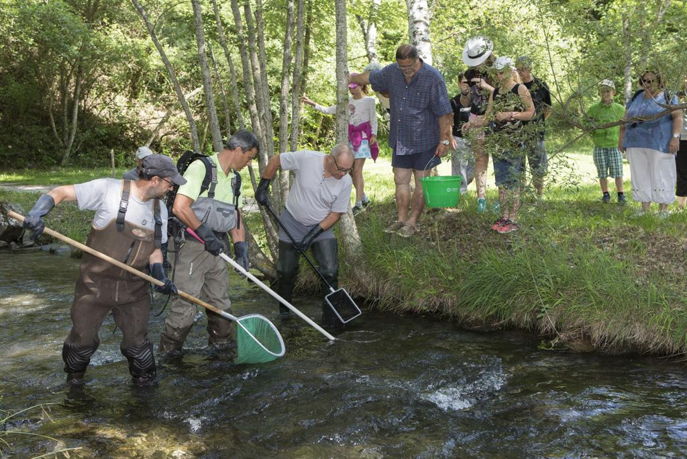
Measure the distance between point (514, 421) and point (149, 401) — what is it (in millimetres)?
2637

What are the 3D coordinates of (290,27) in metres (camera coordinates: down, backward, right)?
(-2.38, -7.97, -0.62)

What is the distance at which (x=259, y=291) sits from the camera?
8.20m

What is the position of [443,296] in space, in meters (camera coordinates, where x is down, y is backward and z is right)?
(0.69, -7.01, 1.04)

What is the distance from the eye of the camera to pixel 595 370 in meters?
5.66

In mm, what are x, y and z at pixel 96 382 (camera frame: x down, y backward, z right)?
(1192, -5301, -1930)

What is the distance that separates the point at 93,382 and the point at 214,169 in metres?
1.91

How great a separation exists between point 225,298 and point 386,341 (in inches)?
62.1

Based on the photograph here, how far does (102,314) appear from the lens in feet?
15.6

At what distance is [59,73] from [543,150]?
16.3 meters

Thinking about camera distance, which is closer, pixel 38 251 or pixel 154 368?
pixel 154 368

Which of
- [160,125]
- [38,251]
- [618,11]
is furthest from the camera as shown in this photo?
[160,125]

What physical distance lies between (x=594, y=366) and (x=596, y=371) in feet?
0.34

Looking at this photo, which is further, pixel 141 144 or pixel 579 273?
pixel 141 144

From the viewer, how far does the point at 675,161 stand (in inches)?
329

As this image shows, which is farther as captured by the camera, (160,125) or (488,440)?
(160,125)

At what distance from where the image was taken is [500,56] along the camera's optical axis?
709 centimetres

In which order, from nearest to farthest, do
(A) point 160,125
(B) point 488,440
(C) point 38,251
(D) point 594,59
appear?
(B) point 488,440, (D) point 594,59, (C) point 38,251, (A) point 160,125

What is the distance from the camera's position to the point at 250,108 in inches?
307

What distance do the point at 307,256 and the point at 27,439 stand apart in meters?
3.84

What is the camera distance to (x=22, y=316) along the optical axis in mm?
7082

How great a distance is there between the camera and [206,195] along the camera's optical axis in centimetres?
549

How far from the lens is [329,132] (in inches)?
762
